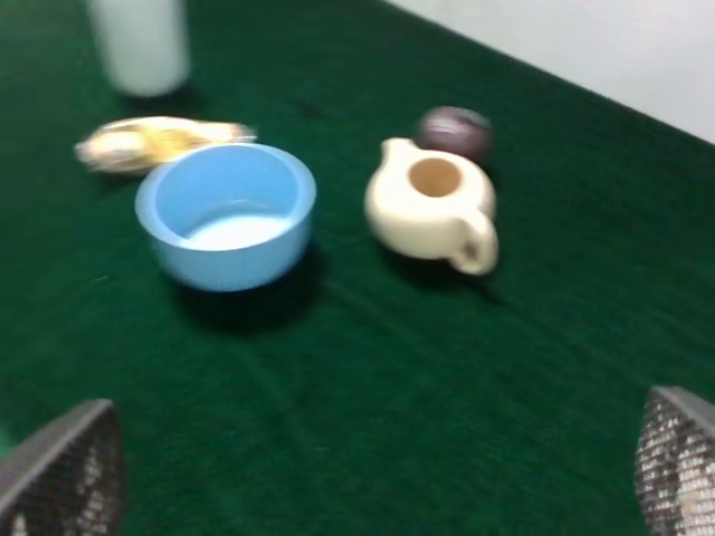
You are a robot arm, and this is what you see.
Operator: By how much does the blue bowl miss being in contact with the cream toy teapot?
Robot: 41 mm
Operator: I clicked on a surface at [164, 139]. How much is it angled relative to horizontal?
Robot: 44°
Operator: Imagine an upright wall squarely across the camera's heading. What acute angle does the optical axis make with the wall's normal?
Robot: 47°
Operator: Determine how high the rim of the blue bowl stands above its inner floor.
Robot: 53 mm
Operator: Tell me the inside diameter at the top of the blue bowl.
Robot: 109 mm
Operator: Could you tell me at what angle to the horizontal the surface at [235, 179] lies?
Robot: 77°
